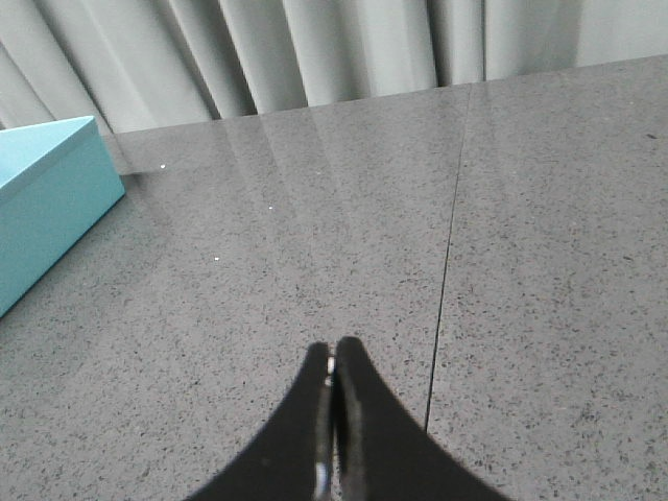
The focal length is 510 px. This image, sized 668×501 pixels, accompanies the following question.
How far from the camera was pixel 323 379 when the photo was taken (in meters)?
0.093

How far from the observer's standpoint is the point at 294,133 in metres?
0.675

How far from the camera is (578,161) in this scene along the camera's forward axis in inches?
18.13

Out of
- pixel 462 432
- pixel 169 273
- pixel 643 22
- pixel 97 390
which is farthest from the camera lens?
pixel 643 22

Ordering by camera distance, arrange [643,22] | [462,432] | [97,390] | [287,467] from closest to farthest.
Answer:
[287,467]
[462,432]
[97,390]
[643,22]

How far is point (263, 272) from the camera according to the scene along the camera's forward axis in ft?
1.467

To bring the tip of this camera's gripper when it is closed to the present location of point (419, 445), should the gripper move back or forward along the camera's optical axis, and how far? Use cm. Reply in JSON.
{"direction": "back", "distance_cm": 4.4}

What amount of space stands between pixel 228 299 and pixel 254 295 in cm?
2.4

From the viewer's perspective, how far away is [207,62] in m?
0.771

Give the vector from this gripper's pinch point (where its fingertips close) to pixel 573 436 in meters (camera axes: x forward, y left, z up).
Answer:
(0.149, -0.121, -0.069)

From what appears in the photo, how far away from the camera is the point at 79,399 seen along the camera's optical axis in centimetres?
38.0

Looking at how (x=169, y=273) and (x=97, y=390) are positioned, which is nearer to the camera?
(x=97, y=390)

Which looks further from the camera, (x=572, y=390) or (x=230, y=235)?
(x=230, y=235)

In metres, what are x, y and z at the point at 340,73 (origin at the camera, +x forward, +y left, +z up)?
(0.732, -0.014, 0.234)

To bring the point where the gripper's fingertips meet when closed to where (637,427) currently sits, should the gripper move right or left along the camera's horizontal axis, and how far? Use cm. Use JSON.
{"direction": "right", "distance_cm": 15.1}

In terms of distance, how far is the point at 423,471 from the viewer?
0.066 meters

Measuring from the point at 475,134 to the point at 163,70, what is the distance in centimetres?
49.5

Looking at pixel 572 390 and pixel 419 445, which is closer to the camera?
pixel 419 445

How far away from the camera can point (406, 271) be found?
0.399 m

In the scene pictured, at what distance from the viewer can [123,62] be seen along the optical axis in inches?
31.14

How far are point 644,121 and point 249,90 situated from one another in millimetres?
518

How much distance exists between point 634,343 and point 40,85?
908mm

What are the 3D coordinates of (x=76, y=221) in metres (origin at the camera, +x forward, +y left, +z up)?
(0.577, 0.283, 0.019)

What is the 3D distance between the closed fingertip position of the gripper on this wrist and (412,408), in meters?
0.202

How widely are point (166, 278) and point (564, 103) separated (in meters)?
0.444

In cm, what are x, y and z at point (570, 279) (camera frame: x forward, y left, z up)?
(35.2, -16.3, -2.8)

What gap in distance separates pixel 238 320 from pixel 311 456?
34.2cm
